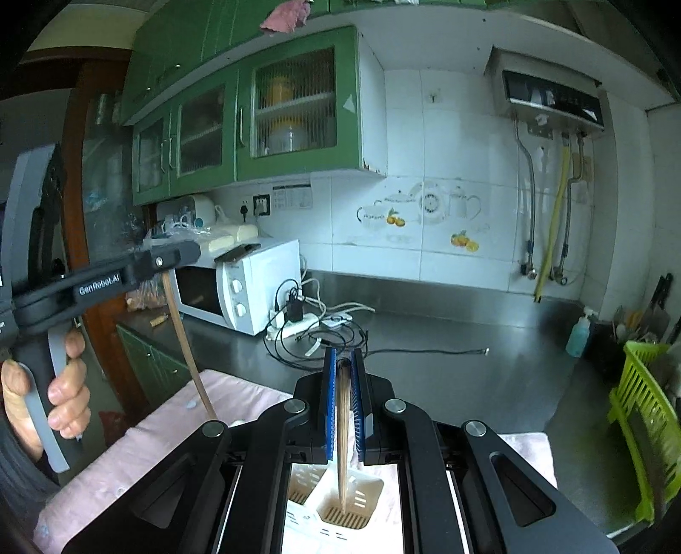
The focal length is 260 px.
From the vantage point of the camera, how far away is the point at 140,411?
1.038 metres

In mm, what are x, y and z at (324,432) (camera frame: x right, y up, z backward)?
(-4, -42, -69)

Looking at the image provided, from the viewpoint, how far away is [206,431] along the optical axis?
6.1 centimetres

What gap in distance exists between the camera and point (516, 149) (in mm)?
615

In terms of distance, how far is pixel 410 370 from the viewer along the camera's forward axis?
62.0 cm

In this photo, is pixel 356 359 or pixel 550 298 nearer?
pixel 356 359

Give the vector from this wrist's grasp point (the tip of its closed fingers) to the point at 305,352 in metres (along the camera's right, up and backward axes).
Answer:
(-0.095, -0.136, -0.575)

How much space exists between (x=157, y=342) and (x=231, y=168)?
0.626m

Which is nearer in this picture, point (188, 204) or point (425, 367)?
point (425, 367)

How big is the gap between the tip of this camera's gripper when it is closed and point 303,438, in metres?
0.063

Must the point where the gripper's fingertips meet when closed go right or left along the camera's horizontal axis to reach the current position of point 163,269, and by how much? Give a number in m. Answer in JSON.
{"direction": "left", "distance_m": 0.122}

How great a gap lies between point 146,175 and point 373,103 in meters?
0.990

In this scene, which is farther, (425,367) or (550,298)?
(550,298)

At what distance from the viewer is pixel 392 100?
2.320 feet

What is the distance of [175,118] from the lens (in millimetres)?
664

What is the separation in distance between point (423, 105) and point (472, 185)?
31.4 centimetres

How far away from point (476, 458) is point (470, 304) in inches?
35.13

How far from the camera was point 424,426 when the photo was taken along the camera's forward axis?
6.6 cm

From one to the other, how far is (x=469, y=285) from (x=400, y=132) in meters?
0.574

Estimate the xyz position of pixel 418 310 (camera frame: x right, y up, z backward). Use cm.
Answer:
(28.2, -7.5, -91.1)

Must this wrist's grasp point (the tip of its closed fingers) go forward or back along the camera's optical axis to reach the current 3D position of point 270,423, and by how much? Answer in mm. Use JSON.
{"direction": "back", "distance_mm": 61}

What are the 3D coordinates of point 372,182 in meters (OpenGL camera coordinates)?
(0.112, 0.368, -0.840)

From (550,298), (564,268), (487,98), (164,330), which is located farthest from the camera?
(164,330)

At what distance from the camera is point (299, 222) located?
987 mm

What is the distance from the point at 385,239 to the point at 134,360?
1227mm

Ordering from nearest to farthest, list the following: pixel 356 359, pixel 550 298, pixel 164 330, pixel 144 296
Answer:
pixel 356 359 < pixel 550 298 < pixel 164 330 < pixel 144 296

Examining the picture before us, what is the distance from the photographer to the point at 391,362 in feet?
2.156
